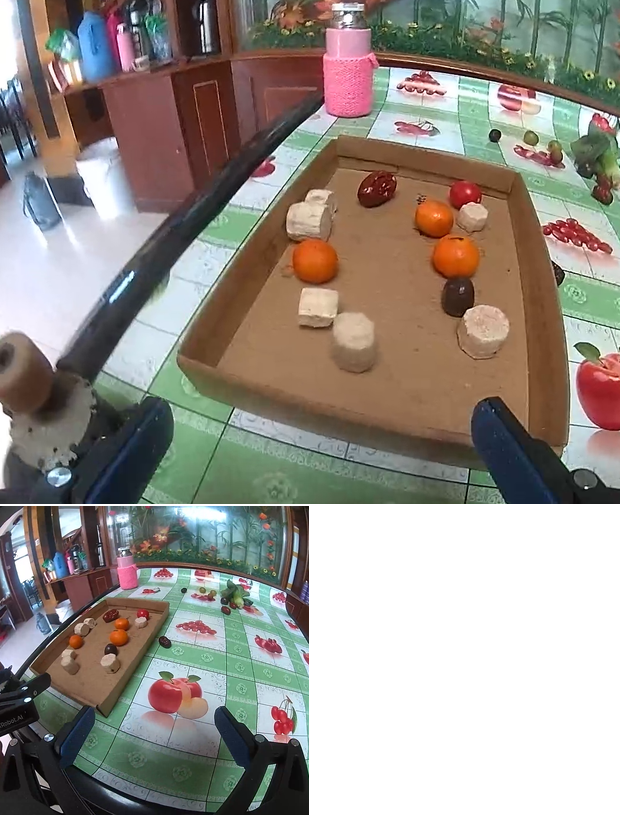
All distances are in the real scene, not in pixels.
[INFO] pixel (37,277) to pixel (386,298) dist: 1.826m
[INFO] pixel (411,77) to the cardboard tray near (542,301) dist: 0.554m
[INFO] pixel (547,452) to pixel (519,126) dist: 0.646m
